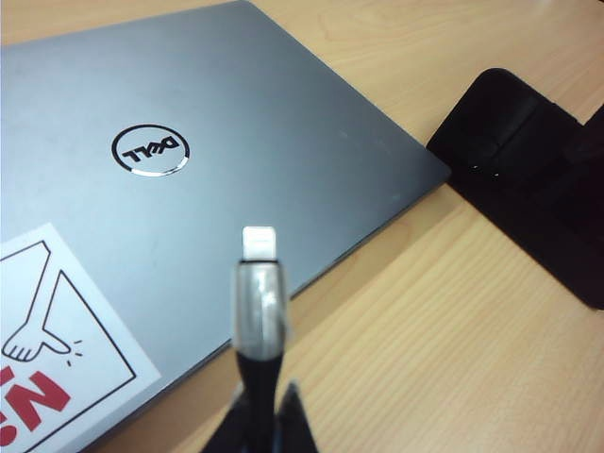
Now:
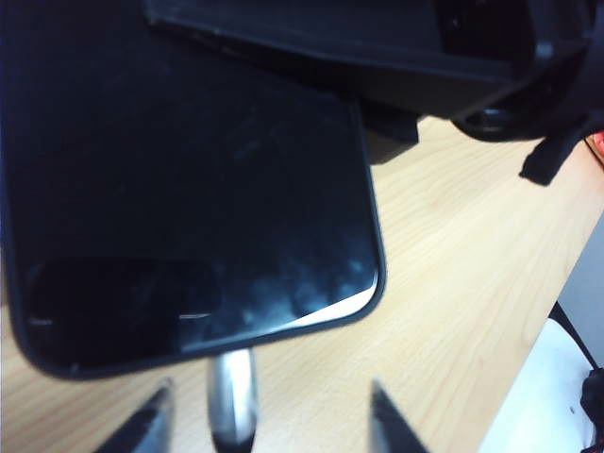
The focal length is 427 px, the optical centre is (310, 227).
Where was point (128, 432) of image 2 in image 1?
on the gripper
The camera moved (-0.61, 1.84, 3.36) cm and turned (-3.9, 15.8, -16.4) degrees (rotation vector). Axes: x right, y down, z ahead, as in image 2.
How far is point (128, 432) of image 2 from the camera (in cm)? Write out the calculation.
Match in image 1: it moves with the camera, so can't triangulate
Estimated depth ≈ 7.8 cm
